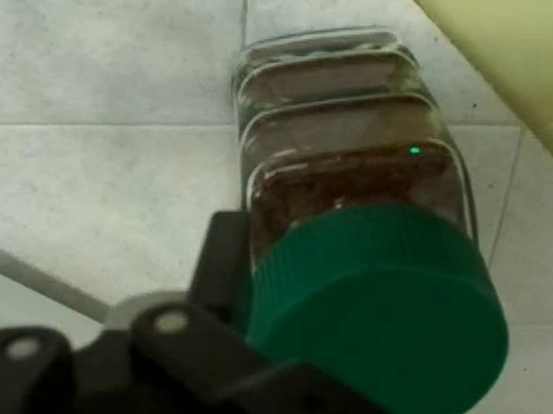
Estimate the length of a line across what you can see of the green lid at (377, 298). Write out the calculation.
Actual size ≈ 6.5 cm
Edge pixels: (272, 249), (505, 359)
Apparent size = √((505 − 272)² + (359 − 249)²) = 258 px
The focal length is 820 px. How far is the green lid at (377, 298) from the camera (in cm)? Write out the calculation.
Distance = focal length × actual size ÷ apparent size = 820 × 6.5 ÷ 258 = 20.7 cm
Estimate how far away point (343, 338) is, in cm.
19.9
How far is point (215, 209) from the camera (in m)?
0.316
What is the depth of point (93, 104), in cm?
28.5
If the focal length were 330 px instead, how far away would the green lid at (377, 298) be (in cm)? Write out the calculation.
Distance = focal length × actual size ÷ apparent size = 330 × 6.5 ÷ 258 = 8.3 cm
